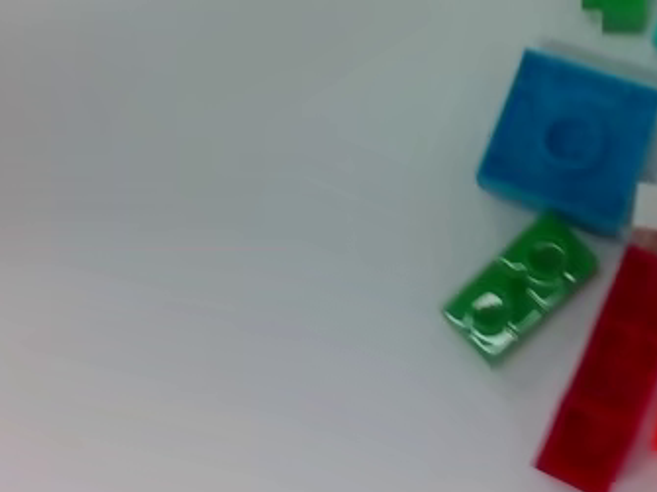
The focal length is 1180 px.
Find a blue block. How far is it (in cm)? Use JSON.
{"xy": [569, 138], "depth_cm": 24.7}
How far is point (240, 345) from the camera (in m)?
0.252
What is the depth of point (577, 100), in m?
0.250
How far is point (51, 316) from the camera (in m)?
0.259
